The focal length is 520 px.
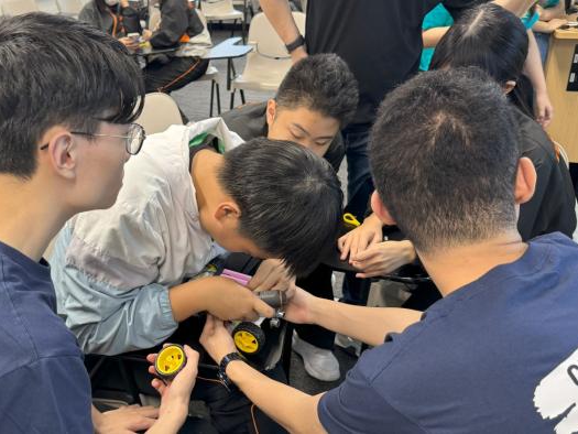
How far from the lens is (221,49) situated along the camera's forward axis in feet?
11.5

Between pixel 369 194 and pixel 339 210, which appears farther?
pixel 369 194

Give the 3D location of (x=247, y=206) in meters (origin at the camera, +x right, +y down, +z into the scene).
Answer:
(-0.09, -0.02, 1.09)

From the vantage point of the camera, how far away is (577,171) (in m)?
3.03

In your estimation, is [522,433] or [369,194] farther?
[369,194]

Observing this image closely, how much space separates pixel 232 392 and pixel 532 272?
2.55 ft

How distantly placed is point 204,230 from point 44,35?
1.91 ft

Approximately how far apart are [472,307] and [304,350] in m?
1.29

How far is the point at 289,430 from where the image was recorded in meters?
1.02

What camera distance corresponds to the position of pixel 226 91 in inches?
188

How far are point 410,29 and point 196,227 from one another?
123 cm

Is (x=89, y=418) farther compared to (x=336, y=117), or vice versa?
(x=336, y=117)

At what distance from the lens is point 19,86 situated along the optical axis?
2.40ft

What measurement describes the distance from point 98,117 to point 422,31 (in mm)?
1656

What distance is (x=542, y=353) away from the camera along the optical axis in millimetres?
653

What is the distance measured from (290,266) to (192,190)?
0.93 feet

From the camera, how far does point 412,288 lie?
63.2 inches

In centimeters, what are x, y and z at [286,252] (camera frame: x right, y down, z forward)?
(-1, 8, 112)

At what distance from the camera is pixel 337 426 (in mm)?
789

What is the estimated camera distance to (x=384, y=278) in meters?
1.41

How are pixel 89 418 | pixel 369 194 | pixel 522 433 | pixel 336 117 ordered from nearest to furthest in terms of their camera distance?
pixel 522 433
pixel 89 418
pixel 336 117
pixel 369 194

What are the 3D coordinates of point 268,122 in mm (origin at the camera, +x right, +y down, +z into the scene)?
(-72, -321, 1774)

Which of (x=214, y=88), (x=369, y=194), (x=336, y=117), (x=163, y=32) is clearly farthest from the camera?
(x=214, y=88)
